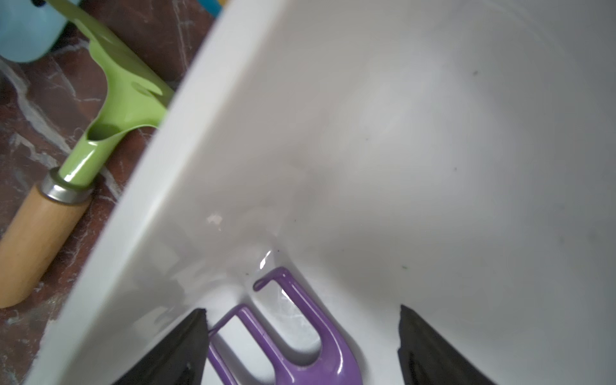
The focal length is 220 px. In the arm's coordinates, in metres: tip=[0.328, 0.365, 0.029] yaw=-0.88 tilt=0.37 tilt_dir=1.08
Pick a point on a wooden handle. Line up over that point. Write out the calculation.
Wooden handle: pixel (46, 219)
Where the gripper would land: (306, 296)
Error right in the picture ≈ -0.135 m
Error up in the picture ≈ 0.035 m
Picture right, in the arm's axes = (cos(yaw), sin(yaw)) = (cos(-0.88), sin(-0.88)) = (0.637, -0.771)
Picture up, in the arm's axes = (-sin(yaw), cos(yaw)) = (0.771, 0.637)
Move = error right · picture right + error up · picture up = -0.135 · (0.637, -0.771) + 0.035 · (0.771, 0.637) = (-0.059, 0.126) m
New position = tip + move = (0.328, 0.365) + (-0.059, 0.126) = (0.269, 0.491) m
Distance to move = √((-0.059)² + 0.126²) = 0.139 m
Lined up before moving (within 0.02 m)? 0.139 ≥ 0.02, so no
